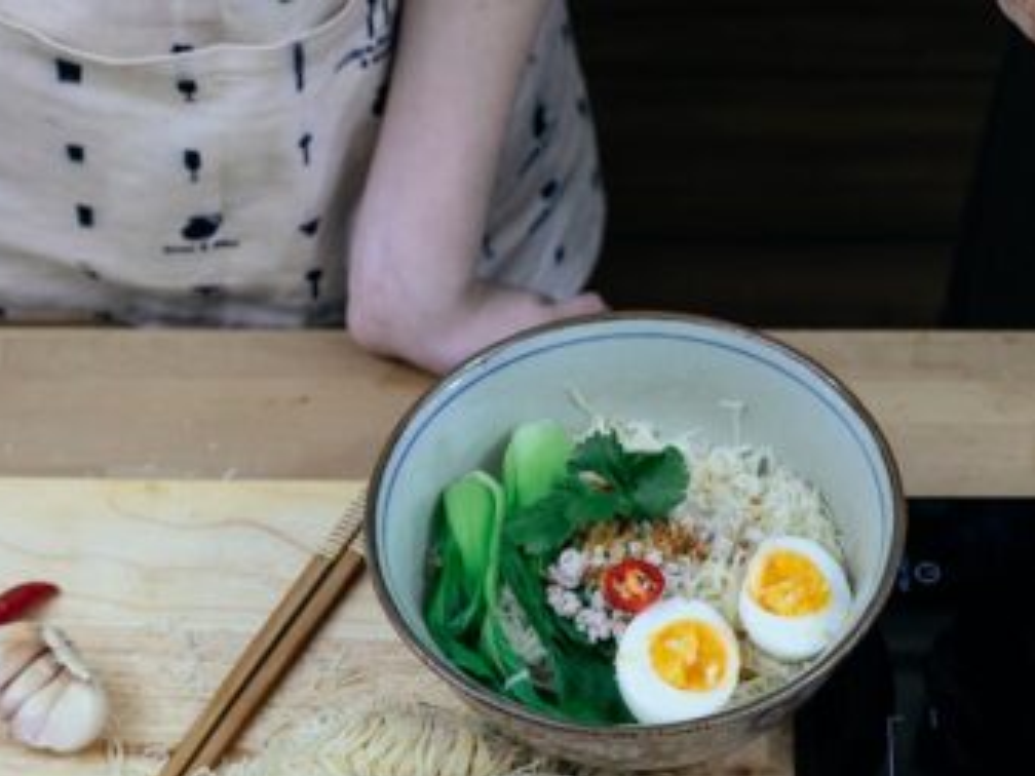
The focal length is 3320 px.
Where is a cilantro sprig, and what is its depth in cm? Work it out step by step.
Location: (599, 494)
Endpoints: (503, 534), (685, 457)
Size in pixels = sqrt((685 - 503)**2 + (534 - 457)**2) = 198 px
Physical size ~ 7.3 cm
Depth = focal length * physical size / size in pixels = 3320 * 7.3 / 198 = 122.4 cm
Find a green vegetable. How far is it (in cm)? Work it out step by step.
Location: (519, 555)
Endpoints: (500, 691), (589, 435)
Size in pixels = sqrt((589 - 500)**2 + (691 - 435)**2) = 271 px
Physical size ~ 10.0 cm
Depth = focal length * physical size / size in pixels = 3320 * 10.0 / 271 = 122.5 cm
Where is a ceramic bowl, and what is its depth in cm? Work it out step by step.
Location: (669, 401)
Endpoints: (368, 506), (897, 475)
Size in pixels = sqrt((897 - 368)**2 + (506 - 475)**2) = 530 px
Physical size ~ 19.8 cm
Depth = focal length * physical size / size in pixels = 3320 * 19.8 / 530 = 124.0 cm
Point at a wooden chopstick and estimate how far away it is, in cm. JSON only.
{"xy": [180, 768], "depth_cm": 121.2}
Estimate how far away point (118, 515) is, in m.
1.287
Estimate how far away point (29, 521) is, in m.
1.285
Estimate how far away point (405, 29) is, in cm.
135.4
